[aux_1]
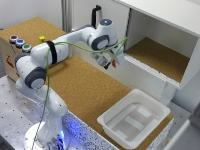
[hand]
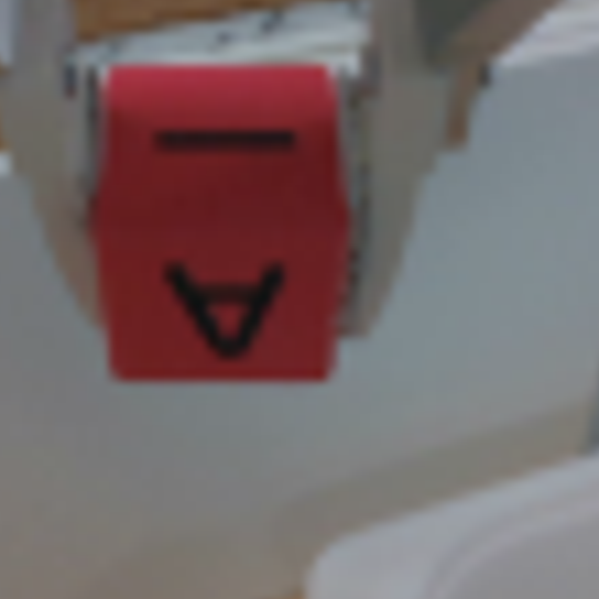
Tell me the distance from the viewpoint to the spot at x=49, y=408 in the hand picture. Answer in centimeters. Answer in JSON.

{"estimate_cm": 38.1}

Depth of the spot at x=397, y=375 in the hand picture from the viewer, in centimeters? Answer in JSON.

{"estimate_cm": 45.0}

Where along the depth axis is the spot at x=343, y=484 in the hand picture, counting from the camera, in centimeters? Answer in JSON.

{"estimate_cm": 47.8}

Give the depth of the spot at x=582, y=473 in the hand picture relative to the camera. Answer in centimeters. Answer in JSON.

{"estimate_cm": 42.4}

